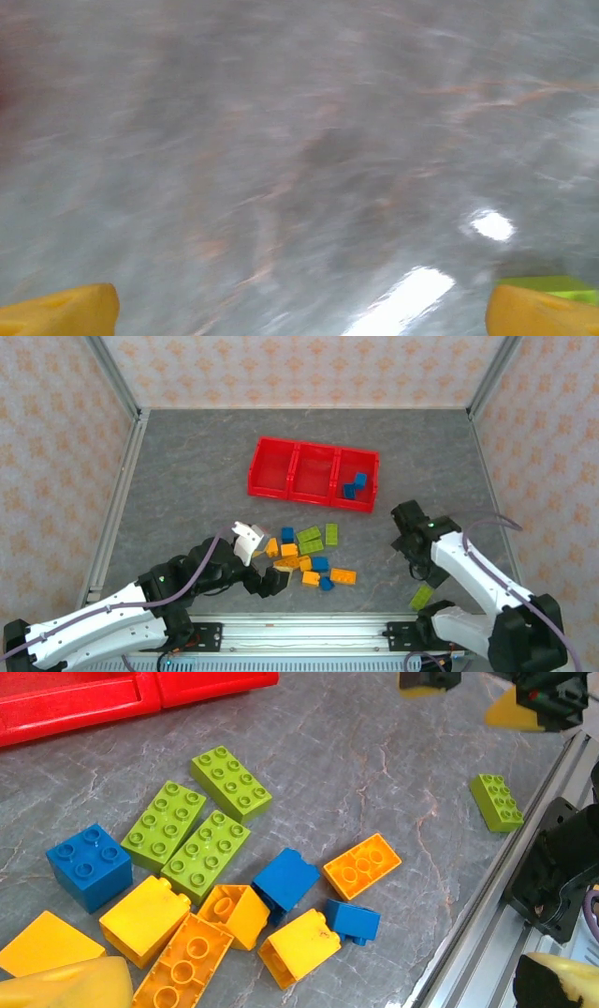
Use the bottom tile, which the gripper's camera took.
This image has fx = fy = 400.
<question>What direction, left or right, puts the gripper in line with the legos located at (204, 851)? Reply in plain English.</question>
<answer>Pretty sure it's left.</answer>
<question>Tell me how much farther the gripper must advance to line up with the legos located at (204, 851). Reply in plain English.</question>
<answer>About 0.167 meters.</answer>
